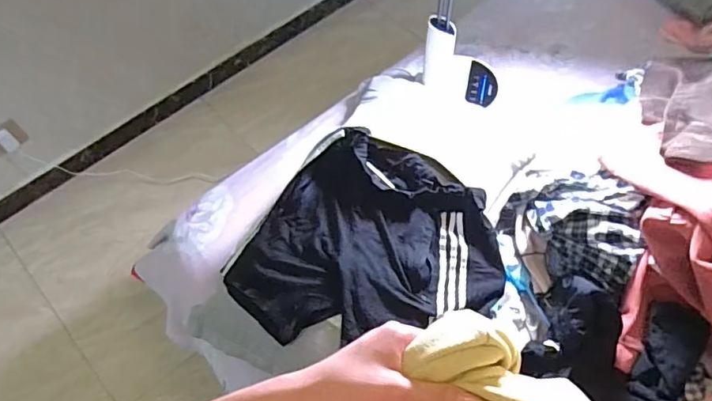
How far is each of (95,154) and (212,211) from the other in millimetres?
788

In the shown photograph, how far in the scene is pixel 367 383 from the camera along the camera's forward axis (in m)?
0.322

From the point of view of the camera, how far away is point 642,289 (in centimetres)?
86.2

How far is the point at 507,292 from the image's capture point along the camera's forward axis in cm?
97.9

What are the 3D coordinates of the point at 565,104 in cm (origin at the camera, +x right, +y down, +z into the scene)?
(45.1, -20.1, 114.7)

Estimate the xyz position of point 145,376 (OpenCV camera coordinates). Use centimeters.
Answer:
(-59.0, 49.3, 142.9)

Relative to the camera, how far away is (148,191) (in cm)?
160.5

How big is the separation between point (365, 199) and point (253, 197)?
307mm

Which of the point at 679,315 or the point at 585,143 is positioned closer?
the point at 679,315

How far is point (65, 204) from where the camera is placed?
155.1cm

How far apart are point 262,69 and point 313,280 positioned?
3.736 feet

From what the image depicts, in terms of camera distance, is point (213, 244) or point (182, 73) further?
point (182, 73)

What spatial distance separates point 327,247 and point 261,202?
286 mm

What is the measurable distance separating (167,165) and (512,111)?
109.0 centimetres

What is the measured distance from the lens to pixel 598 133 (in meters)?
1.023

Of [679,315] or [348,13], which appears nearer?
[679,315]

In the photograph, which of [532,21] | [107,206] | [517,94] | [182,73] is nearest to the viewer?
[517,94]

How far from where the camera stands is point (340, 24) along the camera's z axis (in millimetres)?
1860

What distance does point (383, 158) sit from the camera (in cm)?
95.7

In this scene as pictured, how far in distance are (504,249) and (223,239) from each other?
56.7cm

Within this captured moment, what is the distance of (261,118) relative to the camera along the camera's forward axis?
179.2 centimetres

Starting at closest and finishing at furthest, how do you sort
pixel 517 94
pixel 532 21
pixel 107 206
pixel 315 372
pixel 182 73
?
pixel 315 372
pixel 517 94
pixel 532 21
pixel 107 206
pixel 182 73

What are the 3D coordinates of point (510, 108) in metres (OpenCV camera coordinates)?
(0.339, -0.196, 1.165)
